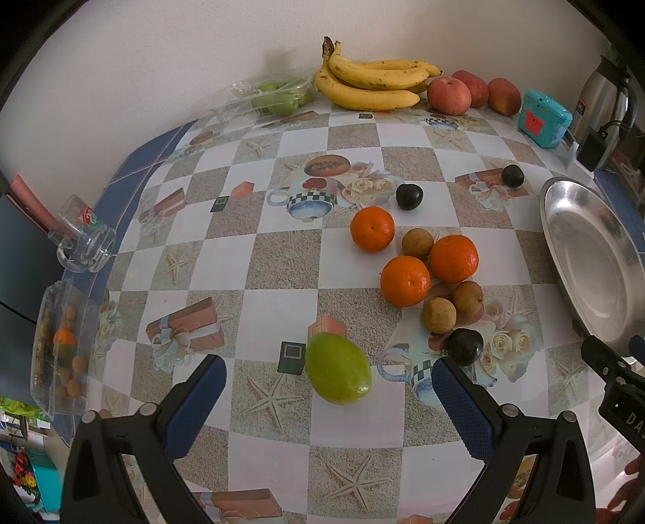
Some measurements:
Operator: Compare the surface at (x=382, y=220) with the surface at (x=213, y=369): which one is closer to the camera?
Robot: Pretty sure it's the surface at (x=213, y=369).
Operator: Compare the surface at (x=207, y=132) with the surface at (x=498, y=282): which one is closer to the camera?
Robot: Pretty sure it's the surface at (x=498, y=282).
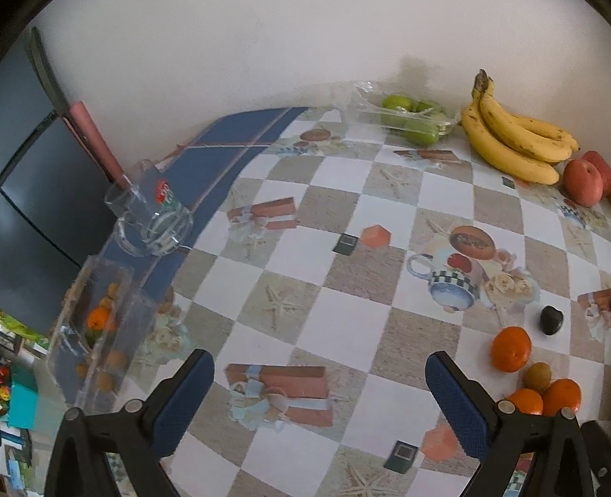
Operator: Compare the surface at (x=300, y=66) with the surface at (x=411, y=169): which one is closer to the camera?
Robot: Pretty sure it's the surface at (x=411, y=169).
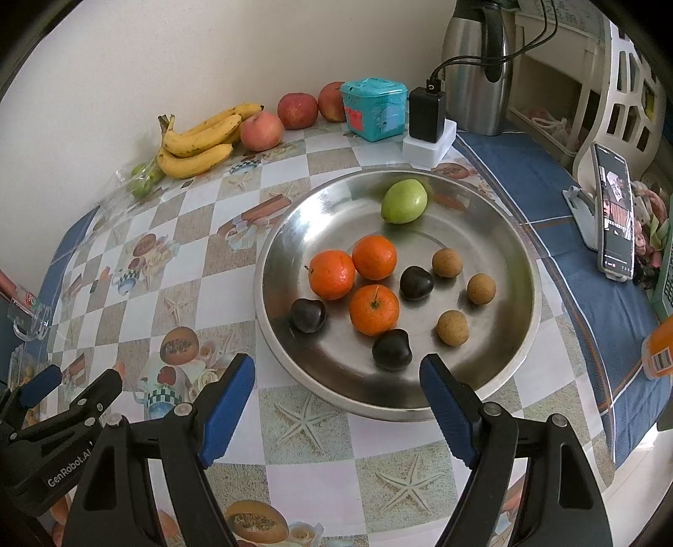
Operator: Compare the surface at (x=519, y=467) with the surface at (x=223, y=159): which one is closer to the camera?
Robot: Pretty sure it's the surface at (x=519, y=467).
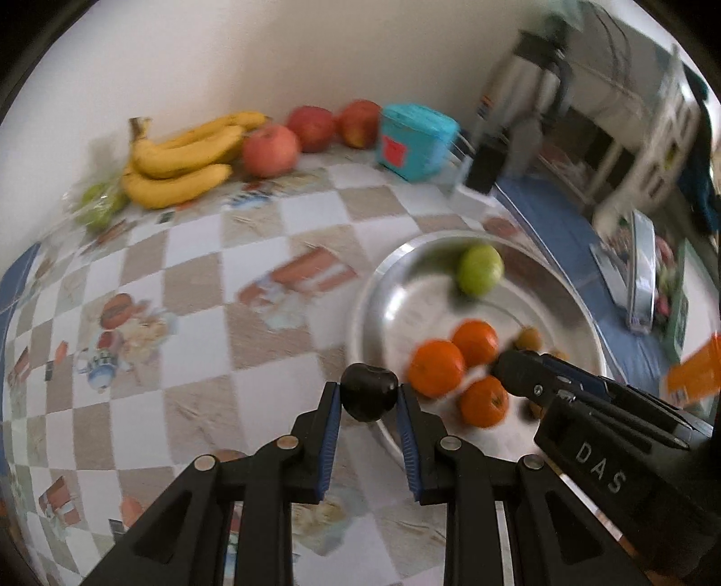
Operator: Compare the surface at (x=317, y=200) with the surface at (x=211, y=295): which one is closer to the camera?
Robot: Pretty sure it's the surface at (x=211, y=295).
